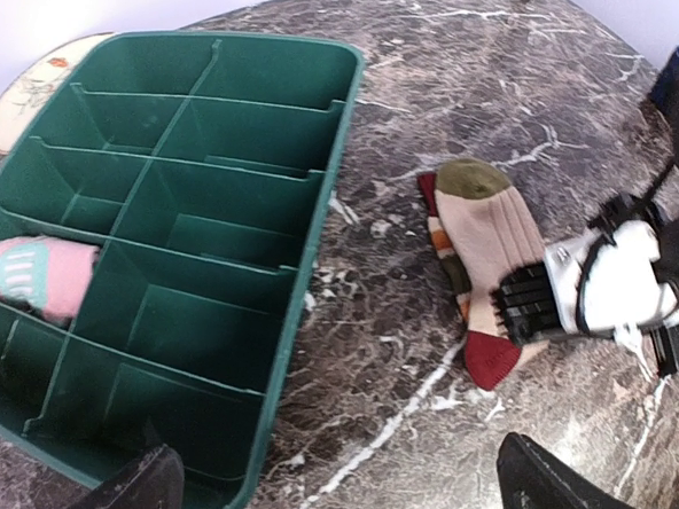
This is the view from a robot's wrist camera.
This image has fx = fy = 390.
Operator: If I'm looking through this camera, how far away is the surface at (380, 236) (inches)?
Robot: 11.1 inches.
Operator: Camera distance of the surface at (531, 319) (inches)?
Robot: 5.8 inches.
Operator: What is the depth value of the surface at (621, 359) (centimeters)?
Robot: 24.3 centimeters.
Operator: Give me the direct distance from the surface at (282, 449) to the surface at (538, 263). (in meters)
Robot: 0.174 meters.
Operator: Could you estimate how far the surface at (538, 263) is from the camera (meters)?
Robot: 0.156 meters.
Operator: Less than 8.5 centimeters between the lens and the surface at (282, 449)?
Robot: Nope.
